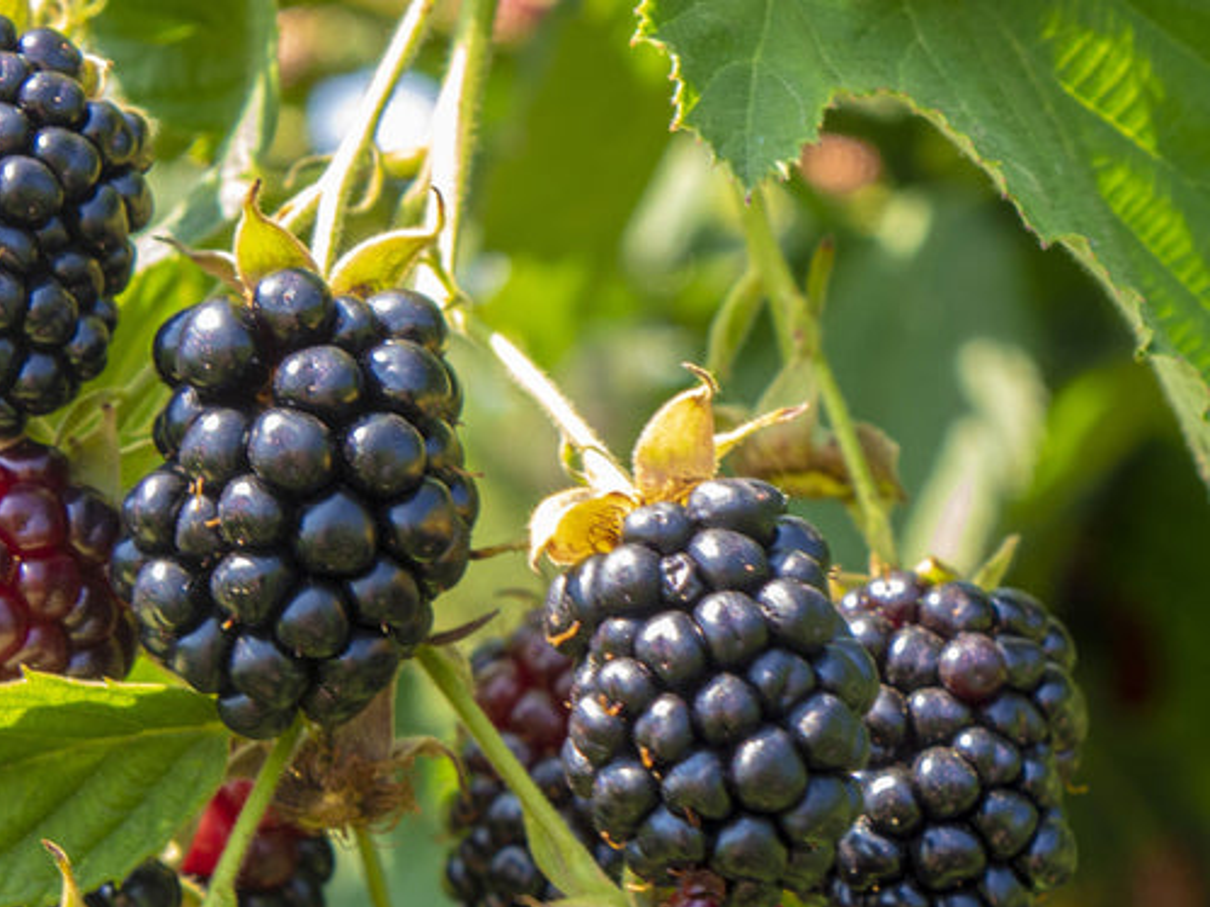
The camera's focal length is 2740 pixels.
### Please, the length of the fruit stalk at column 808, row 343?
2.8cm

